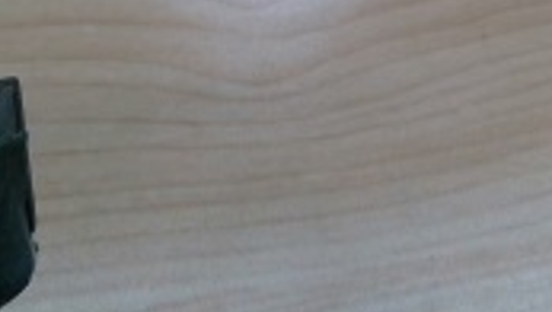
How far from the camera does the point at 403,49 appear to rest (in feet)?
0.557

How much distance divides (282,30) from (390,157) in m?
0.043

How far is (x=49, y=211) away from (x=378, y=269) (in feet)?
0.209

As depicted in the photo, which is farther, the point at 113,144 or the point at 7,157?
the point at 113,144

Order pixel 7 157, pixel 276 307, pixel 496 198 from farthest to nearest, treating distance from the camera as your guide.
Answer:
pixel 496 198 > pixel 276 307 > pixel 7 157

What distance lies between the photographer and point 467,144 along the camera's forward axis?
155 mm

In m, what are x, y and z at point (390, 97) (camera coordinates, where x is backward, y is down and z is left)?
(-0.161, -0.014, -0.027)

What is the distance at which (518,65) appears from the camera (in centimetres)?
17.2

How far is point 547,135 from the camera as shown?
0.160 meters

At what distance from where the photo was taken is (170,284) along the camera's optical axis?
0.127m

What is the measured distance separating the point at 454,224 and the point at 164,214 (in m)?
0.058

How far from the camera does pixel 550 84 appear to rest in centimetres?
17.0

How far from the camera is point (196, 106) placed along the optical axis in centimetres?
15.1

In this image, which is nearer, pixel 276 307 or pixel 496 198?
pixel 276 307

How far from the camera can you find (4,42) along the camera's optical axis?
15.4 centimetres

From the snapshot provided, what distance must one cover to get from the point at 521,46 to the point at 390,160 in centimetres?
5.5

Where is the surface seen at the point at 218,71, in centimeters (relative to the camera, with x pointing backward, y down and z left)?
(-15.8, -2.0, 1.3)

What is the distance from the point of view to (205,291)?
0.419 ft

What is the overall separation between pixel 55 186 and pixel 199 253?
31 mm

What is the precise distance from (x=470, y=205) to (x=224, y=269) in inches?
2.10

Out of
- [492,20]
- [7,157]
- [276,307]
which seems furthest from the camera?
[492,20]

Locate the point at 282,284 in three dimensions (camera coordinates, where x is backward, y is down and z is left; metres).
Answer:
(-0.130, 0.024, -0.001)
